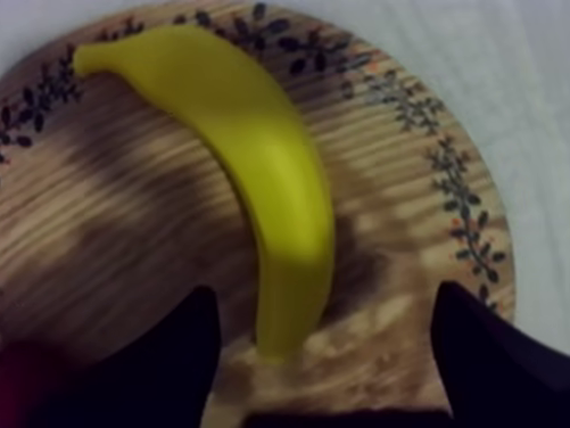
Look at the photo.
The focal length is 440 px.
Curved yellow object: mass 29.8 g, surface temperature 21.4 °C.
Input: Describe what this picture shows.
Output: A yellow banana lies on a round wood-grained plate with a leafy border, with dark gripper fingers at the lower edge and part of a dark red object at the bottom left.
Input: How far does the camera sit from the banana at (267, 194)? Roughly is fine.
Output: approx. 16 centimeters
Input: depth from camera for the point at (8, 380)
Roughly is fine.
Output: approx. 15 centimeters
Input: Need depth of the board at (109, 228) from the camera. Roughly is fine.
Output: approx. 19 centimeters
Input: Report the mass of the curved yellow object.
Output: Its mass is 29.8 g.
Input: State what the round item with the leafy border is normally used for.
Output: Serving or holding food
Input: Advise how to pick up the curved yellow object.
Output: Close the gripper gently around its middle and lift it without squeezing hard.
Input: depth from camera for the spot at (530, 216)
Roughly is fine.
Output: approx. 22 centimeters
